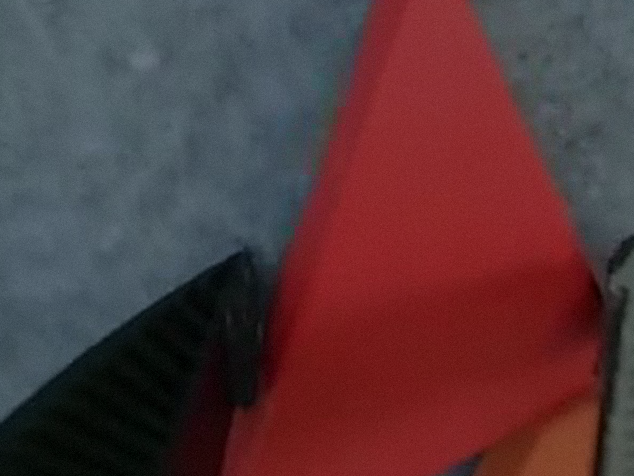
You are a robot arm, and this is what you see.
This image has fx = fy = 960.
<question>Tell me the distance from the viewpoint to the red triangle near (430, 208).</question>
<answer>Looks like 10.9 cm.</answer>
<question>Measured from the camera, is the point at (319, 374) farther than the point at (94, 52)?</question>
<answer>Yep.</answer>
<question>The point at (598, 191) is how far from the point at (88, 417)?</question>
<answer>Straight line: 6.6 cm.</answer>
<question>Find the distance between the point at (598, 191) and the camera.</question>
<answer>Around 12.0 cm.</answer>
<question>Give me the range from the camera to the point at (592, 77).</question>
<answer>I'd say 11.0 cm.</answer>
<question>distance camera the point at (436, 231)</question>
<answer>11.1 cm, roughly.</answer>
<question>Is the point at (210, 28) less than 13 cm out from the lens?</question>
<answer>Yep.</answer>
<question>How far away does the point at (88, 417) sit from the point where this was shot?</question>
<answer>Looks like 9.8 cm.</answer>
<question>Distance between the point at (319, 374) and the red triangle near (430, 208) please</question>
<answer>Roughly 2.6 cm.</answer>
